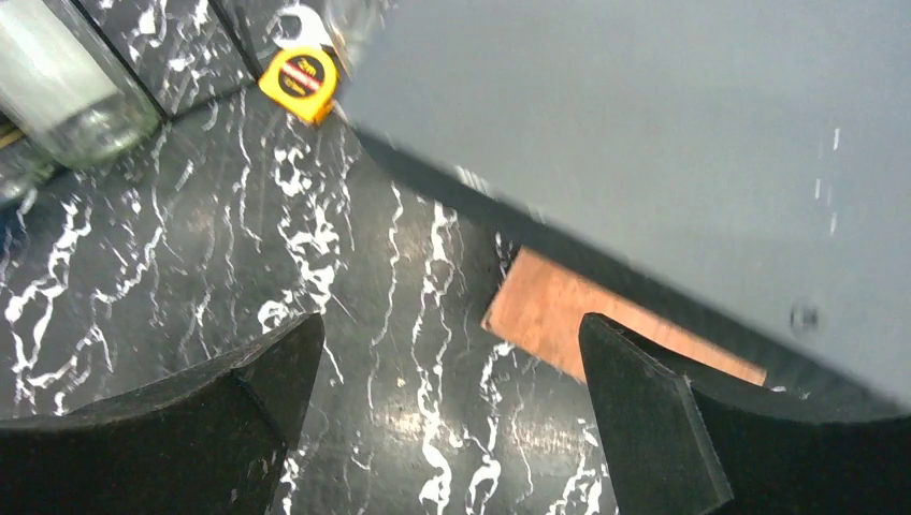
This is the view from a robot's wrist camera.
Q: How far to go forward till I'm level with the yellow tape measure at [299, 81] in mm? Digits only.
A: 283
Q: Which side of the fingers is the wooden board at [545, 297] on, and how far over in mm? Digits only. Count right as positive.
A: 75
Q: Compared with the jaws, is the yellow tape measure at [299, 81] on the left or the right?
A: left
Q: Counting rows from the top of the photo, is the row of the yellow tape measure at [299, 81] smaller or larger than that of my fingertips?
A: smaller
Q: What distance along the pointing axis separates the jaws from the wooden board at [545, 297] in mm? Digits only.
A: 138
